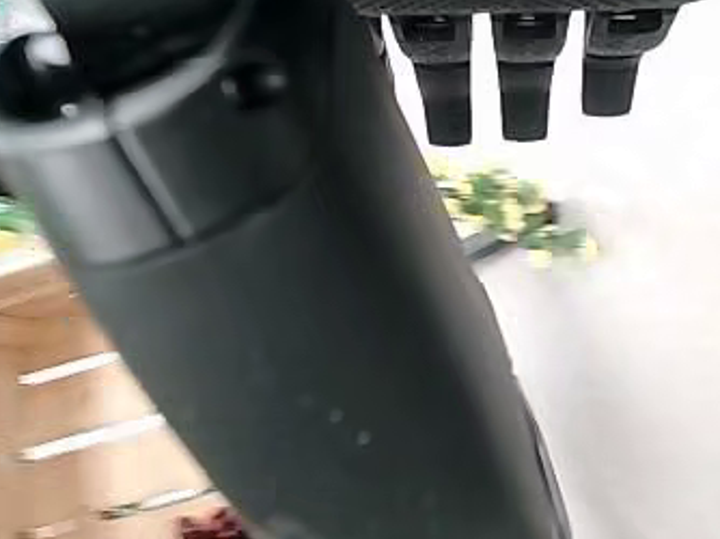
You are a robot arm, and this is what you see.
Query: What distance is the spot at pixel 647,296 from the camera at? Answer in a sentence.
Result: The estimated depth of the spot at pixel 647,296 from the camera is 72.5 cm.
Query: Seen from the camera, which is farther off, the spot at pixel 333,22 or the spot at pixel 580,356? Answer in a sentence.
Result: In this photo, of the spot at pixel 333,22 and the spot at pixel 580,356, the more distant one is the spot at pixel 580,356.
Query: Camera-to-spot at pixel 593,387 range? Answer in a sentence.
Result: The camera depth at the spot at pixel 593,387 is 79.2 cm.
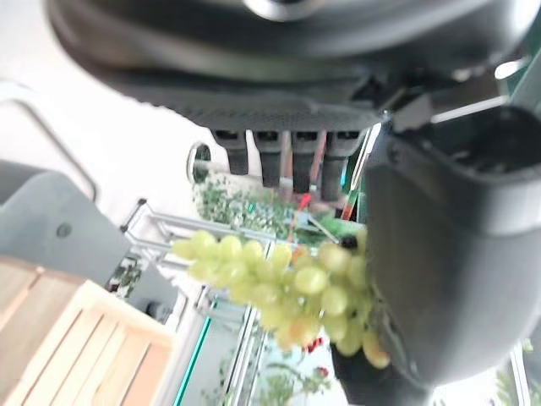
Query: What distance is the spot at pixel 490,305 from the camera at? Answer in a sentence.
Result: The estimated depth of the spot at pixel 490,305 from the camera is 6.4 cm.
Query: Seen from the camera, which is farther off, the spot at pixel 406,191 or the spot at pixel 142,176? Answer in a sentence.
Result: In this photo, of the spot at pixel 406,191 and the spot at pixel 142,176, the more distant one is the spot at pixel 142,176.
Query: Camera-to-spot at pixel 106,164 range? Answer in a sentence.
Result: The camera depth at the spot at pixel 106,164 is 99.0 cm.
